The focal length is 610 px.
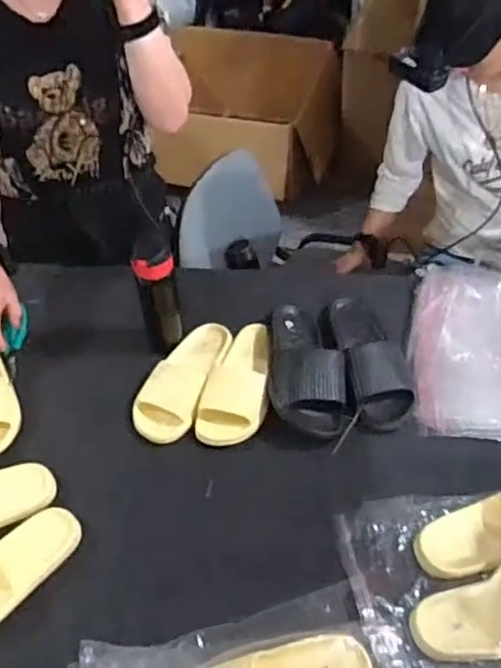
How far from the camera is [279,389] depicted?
92.6 cm

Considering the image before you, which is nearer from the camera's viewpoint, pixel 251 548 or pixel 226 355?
pixel 251 548

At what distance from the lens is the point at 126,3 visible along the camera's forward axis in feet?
3.244

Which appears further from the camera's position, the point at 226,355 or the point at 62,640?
the point at 226,355

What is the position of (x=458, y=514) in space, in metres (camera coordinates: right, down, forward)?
(0.284, 0.248, 0.817)

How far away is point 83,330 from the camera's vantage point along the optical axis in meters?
1.055

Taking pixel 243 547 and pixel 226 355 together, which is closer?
pixel 243 547

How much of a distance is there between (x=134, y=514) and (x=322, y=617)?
0.978 feet

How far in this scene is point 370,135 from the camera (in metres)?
2.375

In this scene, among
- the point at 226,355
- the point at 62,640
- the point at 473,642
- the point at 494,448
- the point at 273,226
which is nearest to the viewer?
the point at 473,642

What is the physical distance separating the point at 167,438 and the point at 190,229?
0.548 metres

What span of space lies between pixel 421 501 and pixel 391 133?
85.3 cm

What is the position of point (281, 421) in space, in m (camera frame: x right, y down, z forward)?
(0.046, 0.135, 0.922)

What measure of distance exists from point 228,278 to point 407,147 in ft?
1.619

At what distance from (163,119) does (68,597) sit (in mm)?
805

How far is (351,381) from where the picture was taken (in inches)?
37.20

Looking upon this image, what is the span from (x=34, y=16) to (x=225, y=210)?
542 mm

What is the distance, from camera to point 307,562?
79.9 cm

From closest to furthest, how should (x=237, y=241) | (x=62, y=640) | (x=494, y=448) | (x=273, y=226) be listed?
1. (x=62, y=640)
2. (x=494, y=448)
3. (x=237, y=241)
4. (x=273, y=226)

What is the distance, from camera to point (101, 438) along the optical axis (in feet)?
3.104

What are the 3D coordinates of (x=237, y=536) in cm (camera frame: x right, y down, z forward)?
(-1.8, 28.6, 83.1)

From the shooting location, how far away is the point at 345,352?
96.3cm

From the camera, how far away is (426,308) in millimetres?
1076
